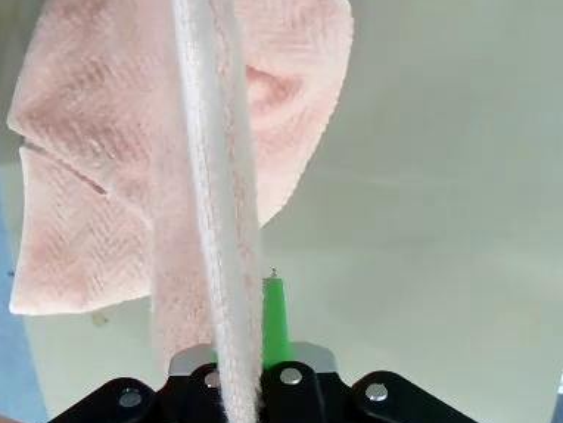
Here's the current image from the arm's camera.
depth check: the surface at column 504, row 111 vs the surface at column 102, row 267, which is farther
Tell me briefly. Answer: Looks like the surface at column 102, row 267.
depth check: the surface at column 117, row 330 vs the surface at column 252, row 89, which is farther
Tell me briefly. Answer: Looks like the surface at column 117, row 330.
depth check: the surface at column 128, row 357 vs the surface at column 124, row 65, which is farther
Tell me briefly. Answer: Looks like the surface at column 128, row 357.
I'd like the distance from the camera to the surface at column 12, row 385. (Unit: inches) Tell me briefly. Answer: 68.2 inches from the camera.
